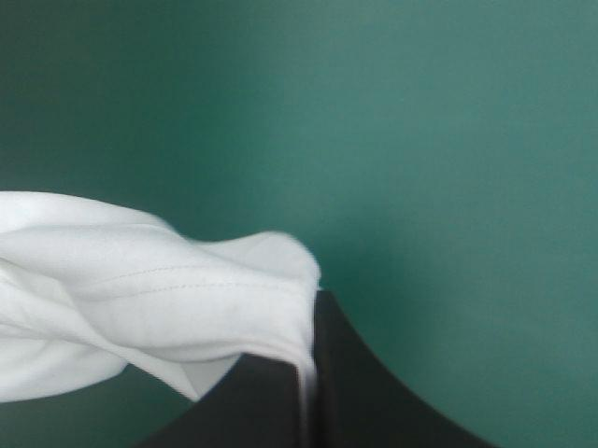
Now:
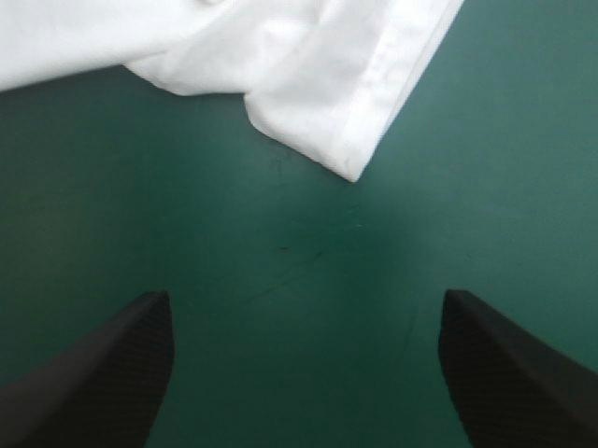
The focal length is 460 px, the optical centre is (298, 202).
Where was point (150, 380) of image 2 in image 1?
on the gripper
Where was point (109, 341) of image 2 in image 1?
on the gripper
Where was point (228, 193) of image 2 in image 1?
out of view
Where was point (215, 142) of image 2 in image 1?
out of view
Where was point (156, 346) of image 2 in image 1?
on the gripper
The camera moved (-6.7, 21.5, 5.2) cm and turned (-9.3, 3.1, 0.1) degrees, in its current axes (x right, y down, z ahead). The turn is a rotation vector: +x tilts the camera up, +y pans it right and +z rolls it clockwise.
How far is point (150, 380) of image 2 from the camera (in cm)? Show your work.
Same point in image 1: it moves with the camera, so can't triangulate
Depth ≈ 10.7 cm
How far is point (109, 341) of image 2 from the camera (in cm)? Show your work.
Same point in image 1: it moves with the camera, so can't triangulate
Depth ≈ 9.2 cm
